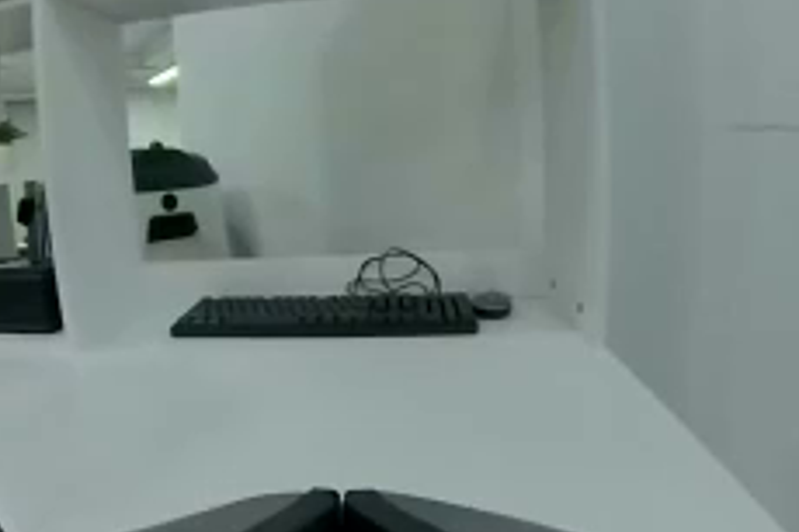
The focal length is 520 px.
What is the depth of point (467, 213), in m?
1.019
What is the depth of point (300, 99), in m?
1.321
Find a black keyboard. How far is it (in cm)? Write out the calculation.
Location: (297, 314)
Endpoints: (182, 316), (474, 316)
Size in the image = 474 − 182 = 292 px
Actual size ≈ 41.2 cm
Distance from the camera = focal length × actual size ÷ size in the image = 520 × 41.2 ÷ 292 = 73.4 cm
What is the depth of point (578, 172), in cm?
62.5
